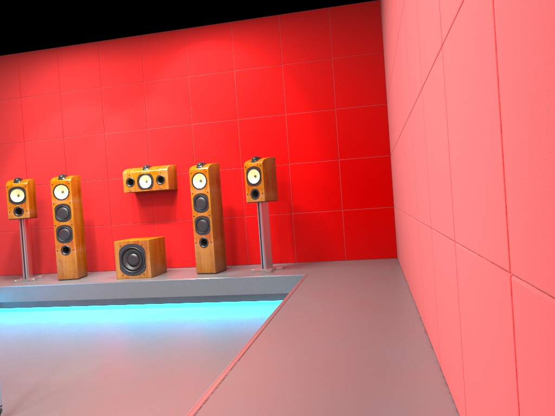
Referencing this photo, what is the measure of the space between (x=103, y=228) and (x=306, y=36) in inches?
116

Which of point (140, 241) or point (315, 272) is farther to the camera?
point (140, 241)

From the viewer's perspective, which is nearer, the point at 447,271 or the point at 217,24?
the point at 447,271

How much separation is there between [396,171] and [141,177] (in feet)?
8.48

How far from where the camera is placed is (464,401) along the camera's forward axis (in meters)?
1.24

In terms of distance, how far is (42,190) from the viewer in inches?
212

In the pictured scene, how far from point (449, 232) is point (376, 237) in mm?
3428

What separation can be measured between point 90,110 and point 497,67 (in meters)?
5.18

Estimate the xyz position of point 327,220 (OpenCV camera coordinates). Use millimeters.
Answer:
(499, 127, 4781)

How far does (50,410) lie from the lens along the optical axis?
2.20 meters

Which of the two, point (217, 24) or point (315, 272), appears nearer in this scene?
point (315, 272)

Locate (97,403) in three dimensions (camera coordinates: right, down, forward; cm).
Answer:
(-84, 92, 225)

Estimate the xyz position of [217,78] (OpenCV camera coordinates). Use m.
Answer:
(-0.62, -1.34, 4.96)

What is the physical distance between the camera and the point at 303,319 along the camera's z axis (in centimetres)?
255

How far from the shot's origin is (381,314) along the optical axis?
2527mm

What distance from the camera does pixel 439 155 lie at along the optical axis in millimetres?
1384

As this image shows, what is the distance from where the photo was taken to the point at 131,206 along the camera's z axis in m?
5.19

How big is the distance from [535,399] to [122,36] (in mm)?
5371

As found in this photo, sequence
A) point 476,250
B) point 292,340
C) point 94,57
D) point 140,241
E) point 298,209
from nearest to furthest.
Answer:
point 476,250 < point 292,340 < point 140,241 < point 298,209 < point 94,57

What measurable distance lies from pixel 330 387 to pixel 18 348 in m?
2.61

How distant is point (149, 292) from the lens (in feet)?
14.2

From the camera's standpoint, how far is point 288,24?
4.80 m

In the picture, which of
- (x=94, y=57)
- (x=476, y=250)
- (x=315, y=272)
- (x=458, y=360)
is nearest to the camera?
(x=476, y=250)
